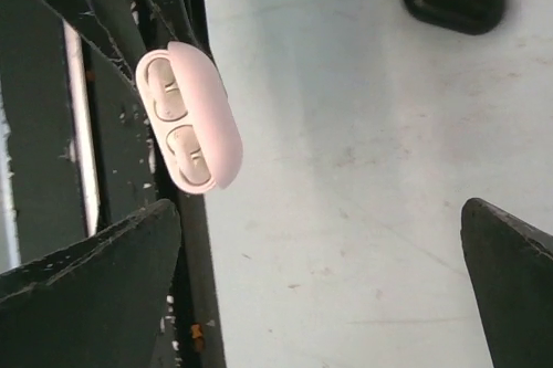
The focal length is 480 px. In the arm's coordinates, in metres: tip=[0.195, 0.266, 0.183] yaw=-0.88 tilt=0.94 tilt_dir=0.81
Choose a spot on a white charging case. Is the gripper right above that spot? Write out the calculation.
White charging case: pixel (180, 87)
Spot straight below the gripper: (361, 189)
Error right in the picture ~ -0.065 m
Error up in the picture ~ 0.047 m
Picture right, in the arm's axes = (cos(yaw), sin(yaw)) = (cos(-0.88), sin(-0.88)) = (0.637, -0.771)
Picture up, in the arm's axes = (-sin(yaw), cos(yaw)) = (0.771, 0.637)
Move = error right * picture right + error up * picture up = -0.065 * (0.637, -0.771) + 0.047 * (0.771, 0.637) = (-0.005, 0.080) m
Target = tip + move = (0.195, 0.266) + (-0.005, 0.080) = (0.190, 0.346) m
Length of the move = sqrt((-0.005)**2 + 0.080**2) = 0.080 m
Lined up (within 0.02 m)? 0.080 >= 0.02, so no
